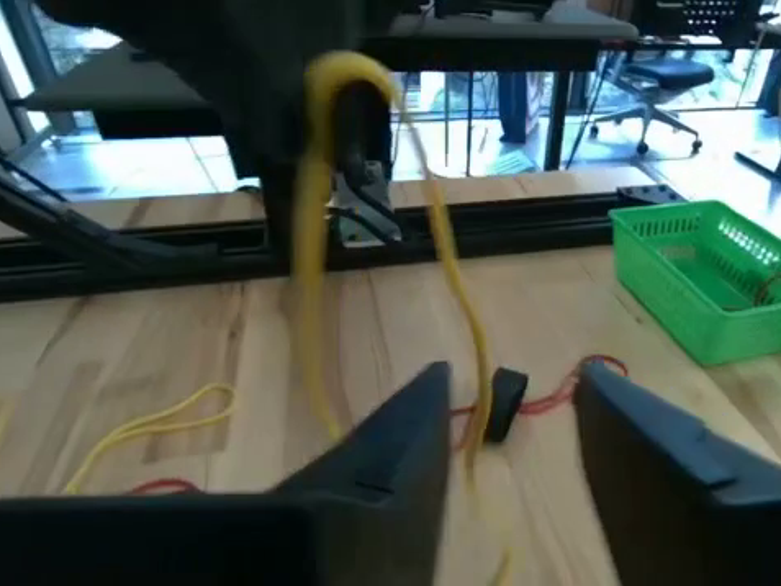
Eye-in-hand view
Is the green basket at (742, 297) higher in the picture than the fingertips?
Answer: Yes.
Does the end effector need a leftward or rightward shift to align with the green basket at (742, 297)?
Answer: Right, no doubt.
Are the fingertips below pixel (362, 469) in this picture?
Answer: No.
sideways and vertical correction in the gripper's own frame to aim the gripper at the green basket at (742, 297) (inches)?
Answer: It's 8.4 in right and 4.0 in down.
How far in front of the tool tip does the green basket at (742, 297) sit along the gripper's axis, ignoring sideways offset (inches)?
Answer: Roughly 12.2 in ahead of the tips.
